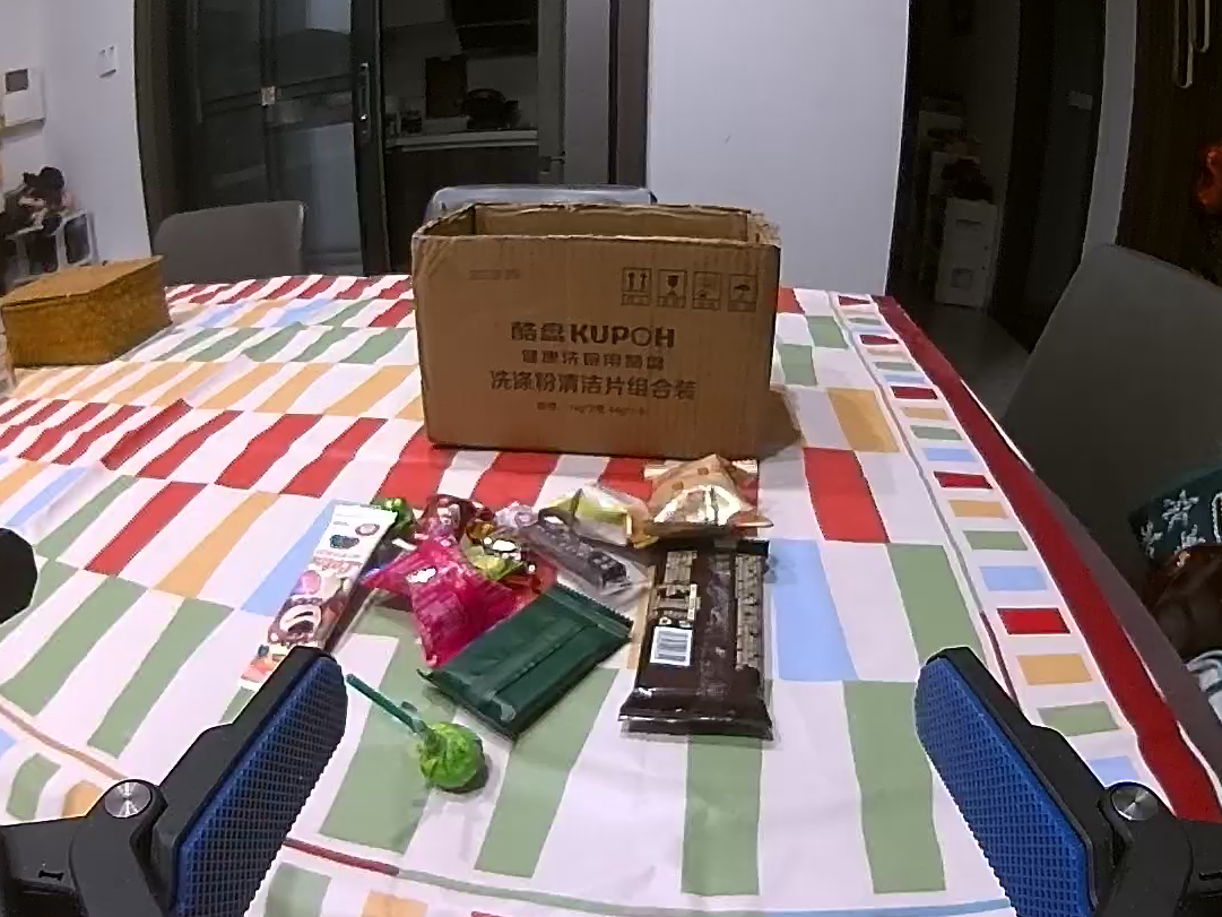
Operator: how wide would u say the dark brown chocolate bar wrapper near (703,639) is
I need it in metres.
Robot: Roughly 0.057 metres
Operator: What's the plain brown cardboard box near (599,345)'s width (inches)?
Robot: Roughly 9.1 inches
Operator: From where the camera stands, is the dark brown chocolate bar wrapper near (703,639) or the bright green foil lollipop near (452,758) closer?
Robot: The bright green foil lollipop
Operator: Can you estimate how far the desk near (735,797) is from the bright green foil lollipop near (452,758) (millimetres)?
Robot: Roughly 108 millimetres
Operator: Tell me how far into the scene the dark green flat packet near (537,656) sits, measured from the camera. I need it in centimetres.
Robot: Roughly 30.0 centimetres
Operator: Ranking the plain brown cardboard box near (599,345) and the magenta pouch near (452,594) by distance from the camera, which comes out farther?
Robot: The plain brown cardboard box
